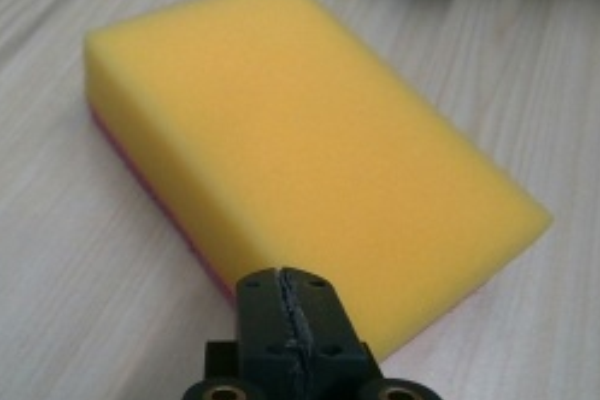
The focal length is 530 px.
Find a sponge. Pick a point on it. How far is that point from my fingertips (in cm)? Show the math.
Where the fingertips would meet: at (278, 312), depth ≈ 11.4 cm
Sponge: at (307, 169), depth ≈ 13.5 cm
Forward = object depth - fingertip depth = 13.5 - 11.4 = 2.1 cm
Right of the fingertips ≈ 0.9 cm
Down from the fingertips ≈ -3.5 cm
Distance = sqrt(forward^2 + right^2 + down^2) = sqrt(2.1^2 + 0.9^2 + (-3.5)^2) = 4.2 cm
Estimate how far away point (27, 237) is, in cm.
14.1
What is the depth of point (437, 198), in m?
0.138
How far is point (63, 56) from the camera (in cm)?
17.2
